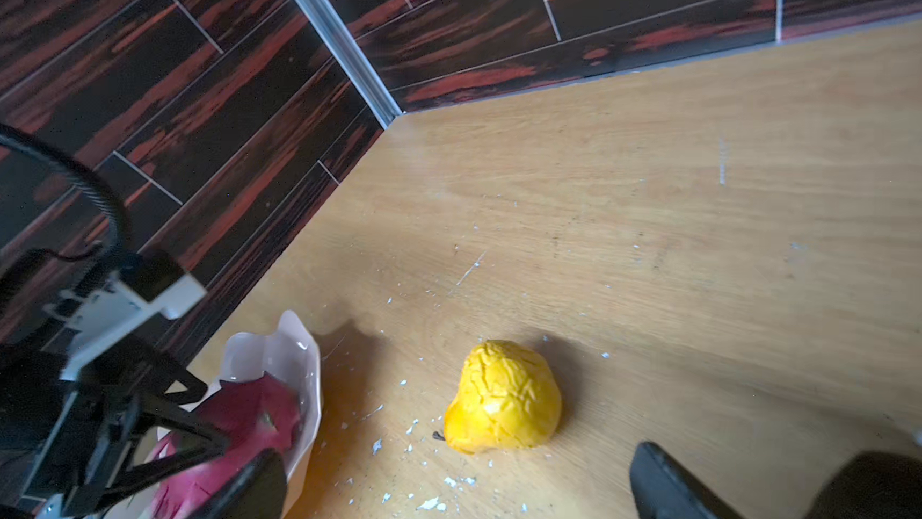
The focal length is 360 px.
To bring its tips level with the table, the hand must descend 15.6 cm.
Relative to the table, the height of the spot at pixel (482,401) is 5.9 cm.
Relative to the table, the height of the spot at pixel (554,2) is 8.7 cm.
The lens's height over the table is 24.7 cm.
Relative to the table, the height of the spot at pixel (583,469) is 0.0 cm.
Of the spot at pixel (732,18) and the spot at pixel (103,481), the spot at pixel (732,18) is lower.
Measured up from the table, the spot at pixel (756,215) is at 0.0 cm.
